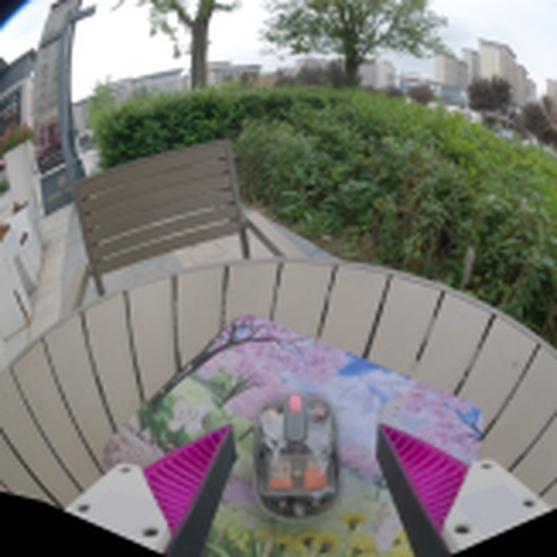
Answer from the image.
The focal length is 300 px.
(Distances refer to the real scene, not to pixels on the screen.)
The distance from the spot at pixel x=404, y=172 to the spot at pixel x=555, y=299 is 1.1 meters.
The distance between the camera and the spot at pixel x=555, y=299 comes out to 0.9 meters.
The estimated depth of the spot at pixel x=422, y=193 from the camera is 1.5 meters.
